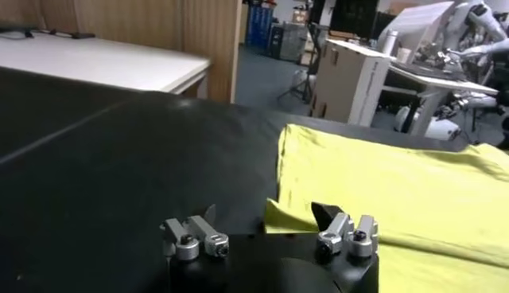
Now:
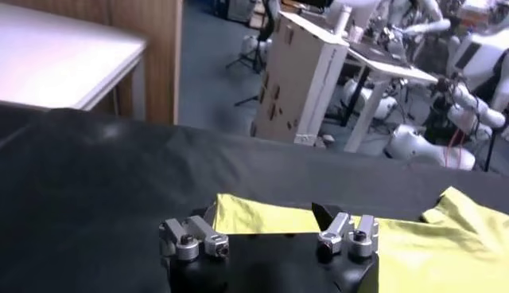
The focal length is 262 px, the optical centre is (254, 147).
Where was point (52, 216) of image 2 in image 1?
[147, 139]
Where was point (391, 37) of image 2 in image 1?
[447, 60]
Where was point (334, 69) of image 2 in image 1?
[377, 81]
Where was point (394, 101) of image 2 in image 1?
[455, 127]
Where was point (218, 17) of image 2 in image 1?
[271, 57]
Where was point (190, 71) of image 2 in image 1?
[244, 101]
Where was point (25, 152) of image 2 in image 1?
[130, 110]
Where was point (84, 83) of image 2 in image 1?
[165, 81]
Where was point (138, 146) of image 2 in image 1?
[203, 113]
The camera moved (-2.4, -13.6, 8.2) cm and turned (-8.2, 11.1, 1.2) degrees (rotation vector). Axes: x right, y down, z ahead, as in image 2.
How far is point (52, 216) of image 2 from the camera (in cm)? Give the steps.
Same point in image 1: (147, 139)
Lens distortion: small
Corrected for the turn = (147, 139) rotated by (8.2, -11.1, -1.2) degrees = (79, 101)
Parallax in y = 101 - 216 = -115 px
Pixels from centre = 101 - 147 = -46 px
Depth = (focal length * move down - pixels from centre * move ahead) / parallax = (262 * (-13.6) - (-46) * 8.2) / (-115) = (-3563.2 - (-377.2)) / (-115) = -3186 / (-115) = 27.7 cm
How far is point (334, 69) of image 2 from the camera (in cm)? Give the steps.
Same point in image 1: (377, 81)
Lens distortion: small
Corrected for the turn = (377, 81) rotated by (8.2, -11.1, -1.2) degrees = (322, 43)
Parallax in y = 43 - 69 = -26 px
Pixels from centre = 43 - 147 = -104 px
Depth = (focal length * move down - pixels from centre * move ahead) / parallax = (262 * (-13.6) - (-104) * 8.2) / (-26) = (-3563.2 - (-852.8)) / (-26) = -2710.4 / (-26) = 104.2 cm
